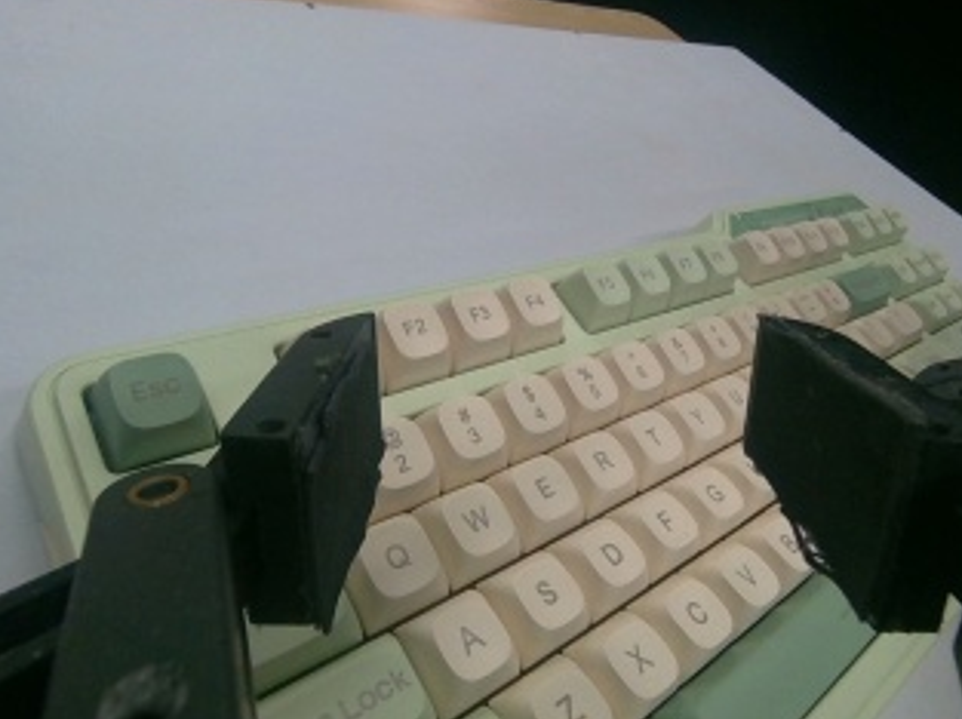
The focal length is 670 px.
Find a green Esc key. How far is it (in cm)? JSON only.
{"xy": [145, 400], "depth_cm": 11.9}
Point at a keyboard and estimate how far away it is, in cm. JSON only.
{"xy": [582, 585], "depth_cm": 13.7}
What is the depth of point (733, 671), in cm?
13.6
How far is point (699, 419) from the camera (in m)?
0.178
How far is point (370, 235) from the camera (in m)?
0.235
